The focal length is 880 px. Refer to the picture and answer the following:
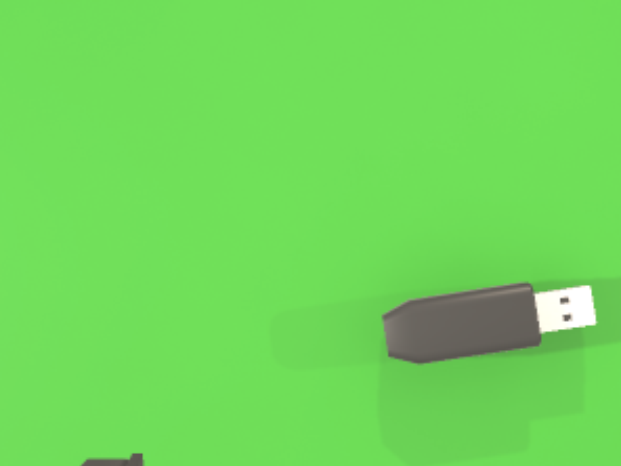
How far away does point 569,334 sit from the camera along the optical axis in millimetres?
187

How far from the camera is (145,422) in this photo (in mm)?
194

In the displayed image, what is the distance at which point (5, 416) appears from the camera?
0.197 m

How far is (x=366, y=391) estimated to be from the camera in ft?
0.623

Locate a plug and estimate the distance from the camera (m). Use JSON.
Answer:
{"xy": [483, 322], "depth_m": 0.175}

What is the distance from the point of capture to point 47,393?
19.6cm

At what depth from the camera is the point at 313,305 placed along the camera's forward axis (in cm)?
19.2
